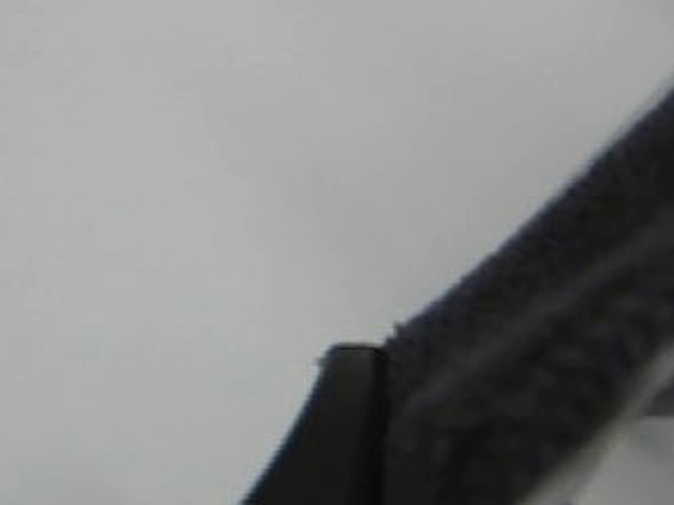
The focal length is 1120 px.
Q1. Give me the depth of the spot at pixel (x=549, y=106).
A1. 58.1 cm

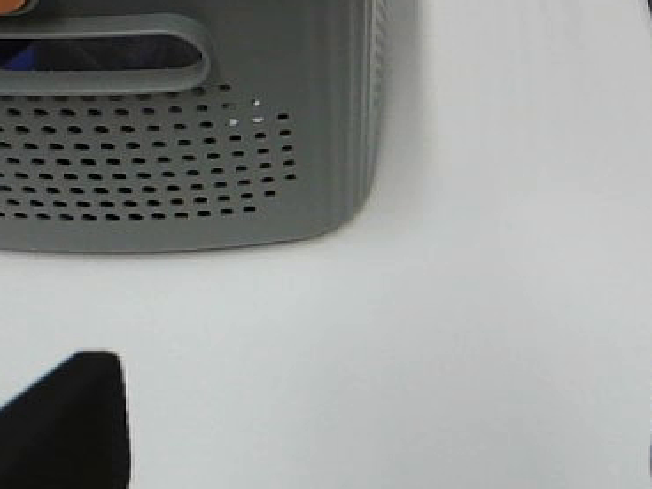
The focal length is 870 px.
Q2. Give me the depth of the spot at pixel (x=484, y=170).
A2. 46.4 cm

